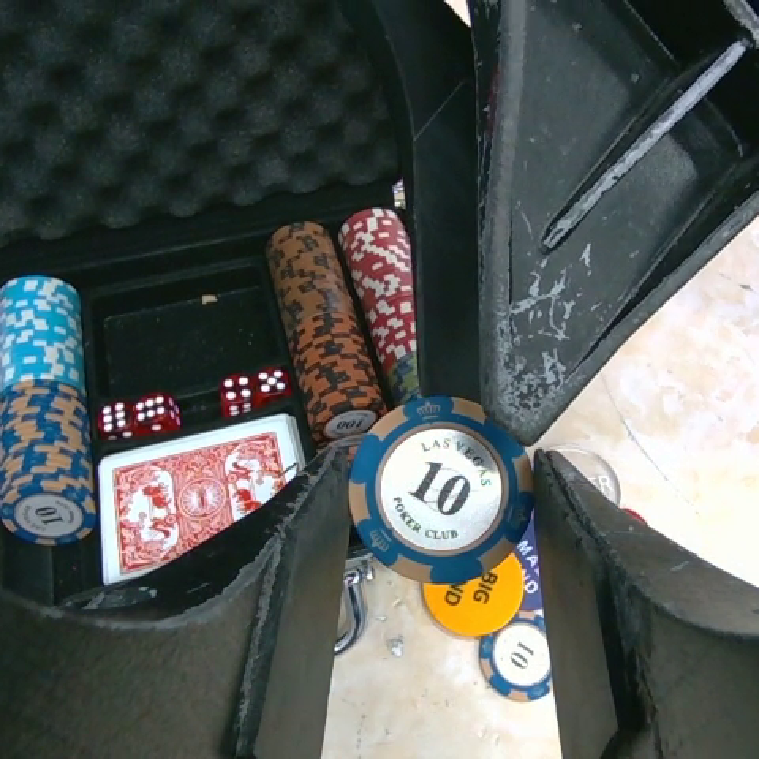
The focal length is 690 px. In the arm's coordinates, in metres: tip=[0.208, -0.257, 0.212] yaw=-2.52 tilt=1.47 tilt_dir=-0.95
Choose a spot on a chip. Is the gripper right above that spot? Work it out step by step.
Chip: pixel (441, 470)
Going straight down, the gripper lands at: (441, 468)
Error right in the image ~ 0.000 m
Error up in the image ~ -0.002 m
Image right, in the arm's axes = (cos(yaw), sin(yaw)) = (cos(-2.52), sin(-2.52)) = (-0.813, -0.582)
Image up, in the arm's axes = (-sin(yaw), cos(yaw)) = (0.582, -0.813)
Move = error right * image right + error up * image up = 0.000 * (-0.813, -0.582) + (-0.002) * (0.582, -0.813) = (-0.001, 0.002) m
New position = tip + move = (0.208, -0.257) + (-0.001, 0.002) = (0.207, -0.255) m
Distance to move = sqrt((-0.001)**2 + 0.002**2) = 0.002 m
Lined up (within 0.02 m)? 0.002 < 0.02, so yes
